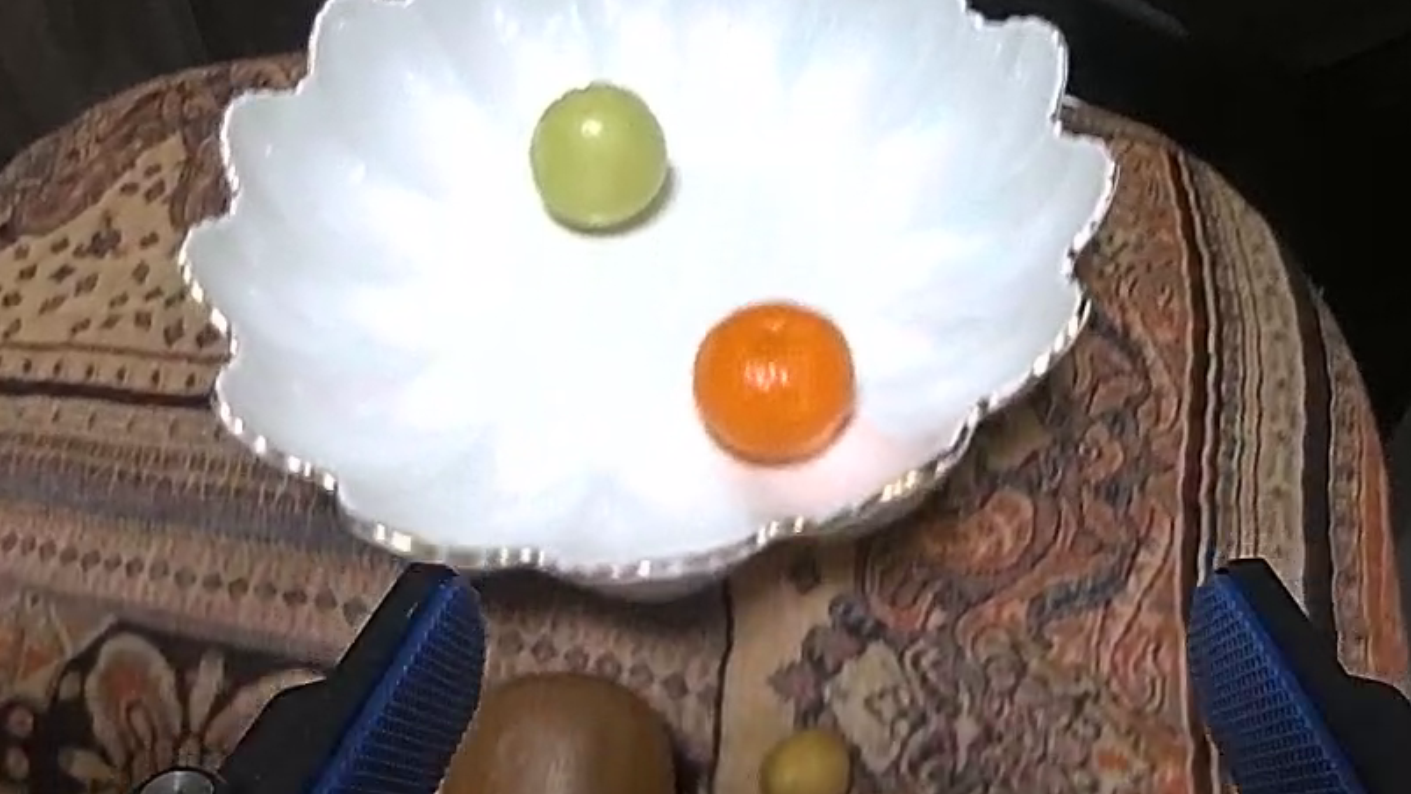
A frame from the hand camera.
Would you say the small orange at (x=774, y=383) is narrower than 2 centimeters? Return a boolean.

false

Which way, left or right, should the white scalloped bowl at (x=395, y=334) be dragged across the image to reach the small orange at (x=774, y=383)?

right

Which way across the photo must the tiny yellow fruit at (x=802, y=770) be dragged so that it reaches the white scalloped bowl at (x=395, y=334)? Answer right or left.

left

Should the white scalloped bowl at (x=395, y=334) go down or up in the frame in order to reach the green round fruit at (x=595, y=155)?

up

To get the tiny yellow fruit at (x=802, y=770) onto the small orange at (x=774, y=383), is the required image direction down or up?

up

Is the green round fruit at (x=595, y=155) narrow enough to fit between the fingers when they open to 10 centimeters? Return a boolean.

true

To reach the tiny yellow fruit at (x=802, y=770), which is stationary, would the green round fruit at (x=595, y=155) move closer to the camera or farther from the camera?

closer

